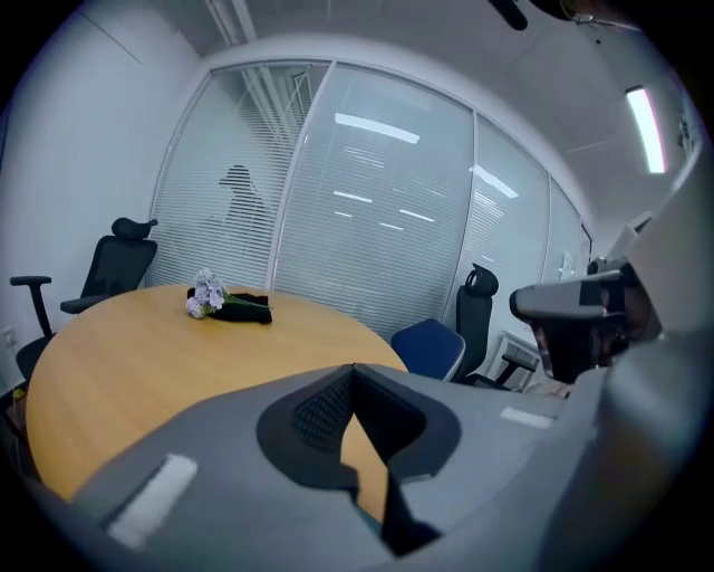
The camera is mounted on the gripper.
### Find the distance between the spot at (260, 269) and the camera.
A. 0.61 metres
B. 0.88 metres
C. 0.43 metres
B.

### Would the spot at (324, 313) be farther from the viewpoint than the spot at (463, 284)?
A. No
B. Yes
A.

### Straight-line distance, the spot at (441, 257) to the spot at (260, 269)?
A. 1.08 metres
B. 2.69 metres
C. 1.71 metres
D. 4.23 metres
A.

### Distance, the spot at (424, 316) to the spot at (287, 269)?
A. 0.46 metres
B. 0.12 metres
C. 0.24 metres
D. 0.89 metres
D.

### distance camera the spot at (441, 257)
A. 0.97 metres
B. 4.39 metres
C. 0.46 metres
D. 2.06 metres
A.

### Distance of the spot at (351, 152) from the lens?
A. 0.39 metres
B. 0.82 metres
B.

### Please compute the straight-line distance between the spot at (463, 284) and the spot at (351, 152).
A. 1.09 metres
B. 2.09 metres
A.

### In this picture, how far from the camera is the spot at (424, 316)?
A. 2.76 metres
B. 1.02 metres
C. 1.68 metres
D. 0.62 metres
B.

